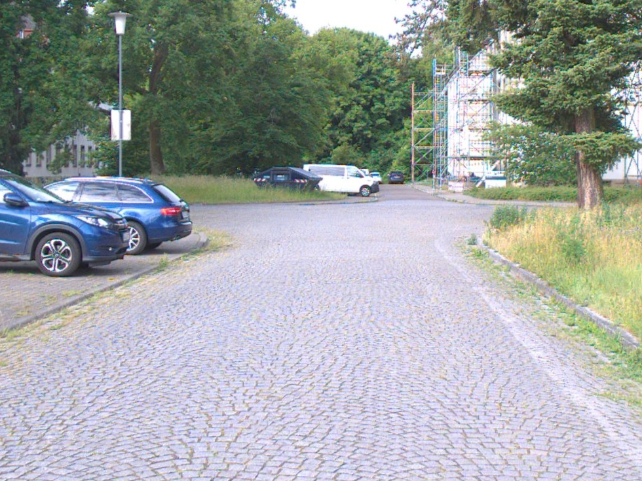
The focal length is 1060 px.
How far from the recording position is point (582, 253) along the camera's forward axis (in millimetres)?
14551

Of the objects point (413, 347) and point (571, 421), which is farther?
point (413, 347)

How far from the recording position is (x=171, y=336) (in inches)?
396

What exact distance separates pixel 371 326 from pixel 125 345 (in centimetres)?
246

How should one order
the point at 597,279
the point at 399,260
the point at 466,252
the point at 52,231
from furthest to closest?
the point at 466,252 → the point at 399,260 → the point at 52,231 → the point at 597,279

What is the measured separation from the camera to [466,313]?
12.0m

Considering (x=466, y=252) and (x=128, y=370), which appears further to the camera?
(x=466, y=252)

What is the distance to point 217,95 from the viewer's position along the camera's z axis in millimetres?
70457

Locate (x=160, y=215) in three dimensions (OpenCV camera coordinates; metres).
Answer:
(-3.16, -0.47, 21.11)

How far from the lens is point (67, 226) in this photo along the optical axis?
1639 centimetres

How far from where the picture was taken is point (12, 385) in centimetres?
810

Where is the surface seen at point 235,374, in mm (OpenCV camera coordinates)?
(-637, 952, 8059)

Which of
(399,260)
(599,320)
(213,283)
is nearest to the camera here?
(599,320)

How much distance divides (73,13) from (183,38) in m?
24.6

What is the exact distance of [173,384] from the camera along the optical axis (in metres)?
7.76

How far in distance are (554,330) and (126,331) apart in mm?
4403

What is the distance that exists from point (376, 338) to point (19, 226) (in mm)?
8293

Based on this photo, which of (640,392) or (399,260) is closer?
(640,392)

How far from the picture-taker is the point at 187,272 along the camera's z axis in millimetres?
17619

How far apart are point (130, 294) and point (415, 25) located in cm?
1970

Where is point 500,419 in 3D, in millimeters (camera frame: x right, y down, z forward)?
(1132, 1075, 6674)

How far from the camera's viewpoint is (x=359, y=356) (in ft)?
29.2

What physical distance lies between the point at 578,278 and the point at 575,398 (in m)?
6.49
